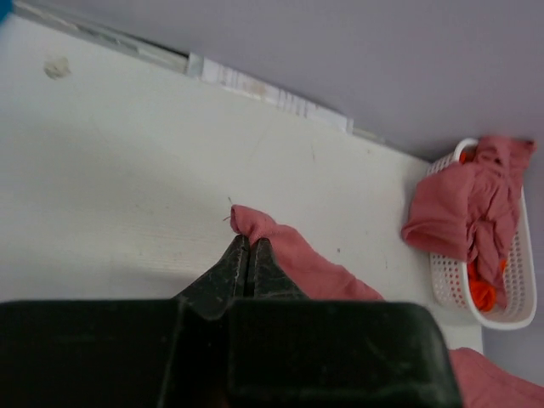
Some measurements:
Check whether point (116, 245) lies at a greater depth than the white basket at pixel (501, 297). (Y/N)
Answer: N.
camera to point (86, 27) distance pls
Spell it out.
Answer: Four hundred thirty-seven millimetres.
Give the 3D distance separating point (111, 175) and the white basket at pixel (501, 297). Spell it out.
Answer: Seven hundred forty-six millimetres.
